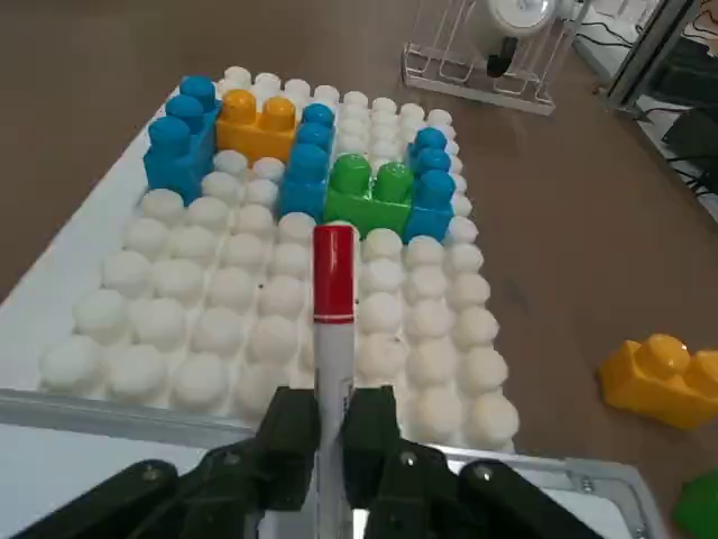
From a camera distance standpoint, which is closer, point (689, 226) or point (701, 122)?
point (689, 226)

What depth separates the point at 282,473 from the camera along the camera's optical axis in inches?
4.26

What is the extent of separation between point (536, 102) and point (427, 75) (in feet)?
0.55

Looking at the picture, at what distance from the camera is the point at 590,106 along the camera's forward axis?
70.2 cm

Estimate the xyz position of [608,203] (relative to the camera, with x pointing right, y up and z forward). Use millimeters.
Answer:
(284, 81, 497)

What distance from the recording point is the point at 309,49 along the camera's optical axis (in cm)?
62.3

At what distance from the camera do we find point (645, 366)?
0.916 feet

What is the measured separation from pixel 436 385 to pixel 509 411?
0.136ft

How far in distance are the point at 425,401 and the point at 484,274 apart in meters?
0.17

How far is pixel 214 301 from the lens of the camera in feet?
0.83

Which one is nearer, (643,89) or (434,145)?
(434,145)

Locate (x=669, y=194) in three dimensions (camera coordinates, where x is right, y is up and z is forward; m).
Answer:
(0.388, 0.100, 0.544)

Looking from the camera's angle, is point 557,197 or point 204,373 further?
point 557,197

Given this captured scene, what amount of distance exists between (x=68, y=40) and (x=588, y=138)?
0.67 meters

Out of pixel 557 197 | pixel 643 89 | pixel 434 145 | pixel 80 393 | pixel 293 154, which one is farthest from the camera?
pixel 643 89

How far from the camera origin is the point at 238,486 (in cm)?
9.3

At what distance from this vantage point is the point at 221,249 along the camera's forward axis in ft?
0.93

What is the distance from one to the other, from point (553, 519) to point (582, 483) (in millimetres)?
176

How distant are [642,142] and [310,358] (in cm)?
65.1

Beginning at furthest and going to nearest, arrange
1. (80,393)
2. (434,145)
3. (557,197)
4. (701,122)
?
(701,122) → (557,197) → (434,145) → (80,393)

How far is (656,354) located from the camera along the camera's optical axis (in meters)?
0.27

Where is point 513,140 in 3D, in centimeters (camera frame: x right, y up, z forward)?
(19.5, 17.2, 55.8)

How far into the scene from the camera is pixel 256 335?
0.790 ft
